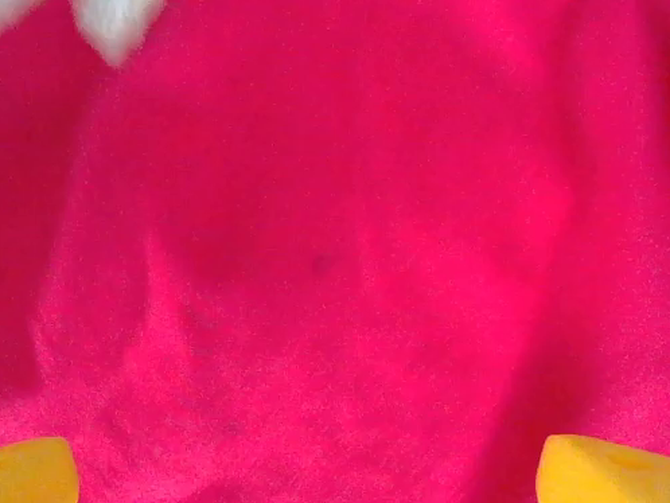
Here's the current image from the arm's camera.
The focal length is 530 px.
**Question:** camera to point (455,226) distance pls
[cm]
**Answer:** ~19.8 cm

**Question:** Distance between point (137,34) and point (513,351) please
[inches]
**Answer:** ~6.9 in

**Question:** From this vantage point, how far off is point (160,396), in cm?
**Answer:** ~17.0 cm

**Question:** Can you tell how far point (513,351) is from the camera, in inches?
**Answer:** ~8.3 in

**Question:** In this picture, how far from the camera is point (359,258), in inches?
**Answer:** ~7.3 in

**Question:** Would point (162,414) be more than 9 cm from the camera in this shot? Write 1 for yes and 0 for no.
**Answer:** 1

